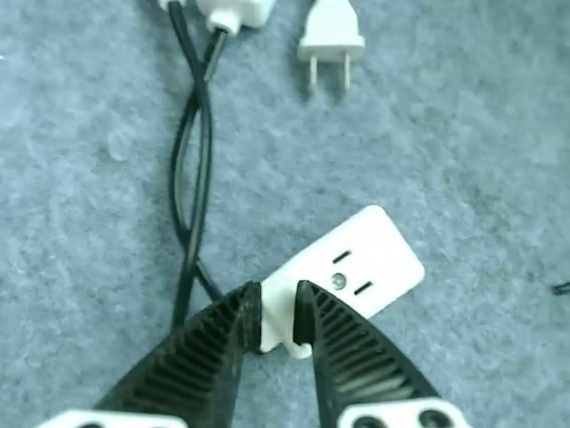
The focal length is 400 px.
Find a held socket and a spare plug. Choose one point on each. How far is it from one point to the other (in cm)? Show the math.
Held socket: at (348, 273), depth ≈ 13.0 cm
Spare plug: at (329, 35), depth ≈ 14.4 cm
Gap across the image ≈ 8.3 cm
Depth gap = 14.4 - 13.0 = 1.4 cm
Distance = √(gap across the image² + depth gap²) = √(8.3² + 1.4²) = 8.4 cm
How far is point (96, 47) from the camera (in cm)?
15.7
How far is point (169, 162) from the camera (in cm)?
15.1
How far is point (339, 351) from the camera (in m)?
0.091
